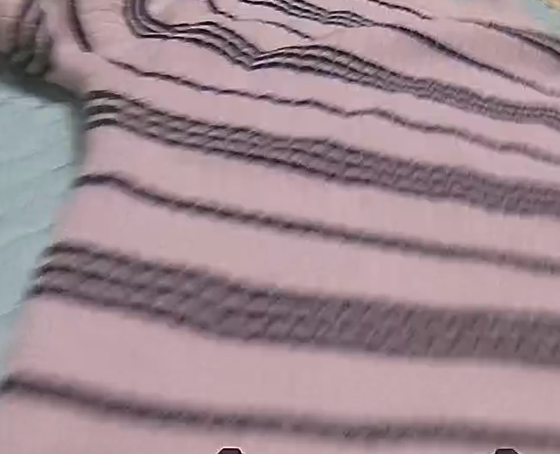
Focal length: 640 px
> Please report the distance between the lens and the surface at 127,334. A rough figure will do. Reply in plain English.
In this image, the depth of the surface at 127,334 is roughly 199 mm.
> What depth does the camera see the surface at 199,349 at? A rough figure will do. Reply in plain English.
The camera's distance to the surface at 199,349 comes out to 201 mm.
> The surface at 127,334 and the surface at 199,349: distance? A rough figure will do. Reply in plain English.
The real-world distance between the surface at 127,334 and the surface at 199,349 is approximately 24 mm.
